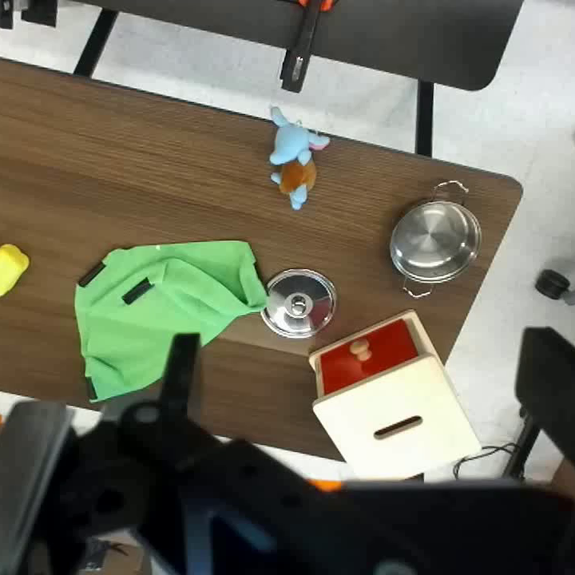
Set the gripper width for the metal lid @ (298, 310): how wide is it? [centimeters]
Something like 8.1 centimeters.
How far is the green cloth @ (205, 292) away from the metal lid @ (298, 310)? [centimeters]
Just about 11.5 centimeters.
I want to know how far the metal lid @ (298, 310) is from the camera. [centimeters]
Roughly 71.0 centimeters.
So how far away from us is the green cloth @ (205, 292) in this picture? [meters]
It's about 0.681 meters away.
